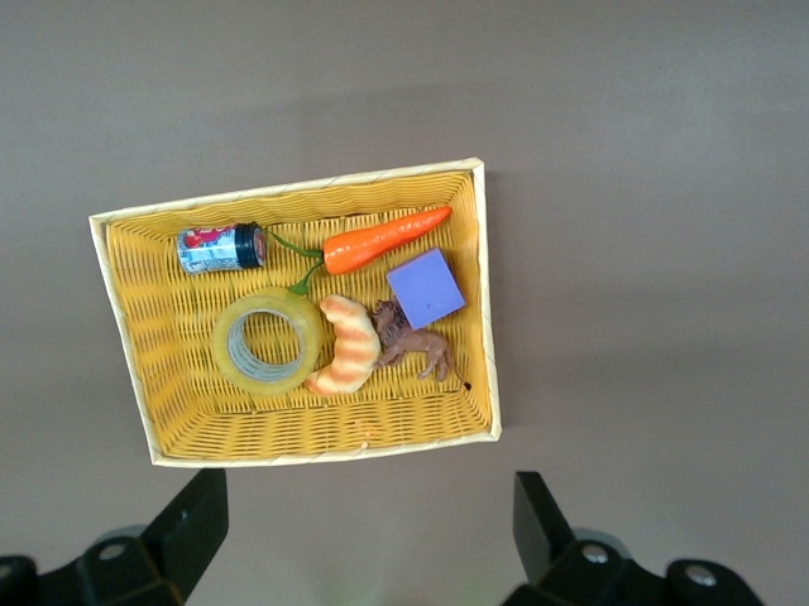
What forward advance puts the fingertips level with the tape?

36.6 centimeters

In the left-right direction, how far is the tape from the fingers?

left 14.4 centimeters

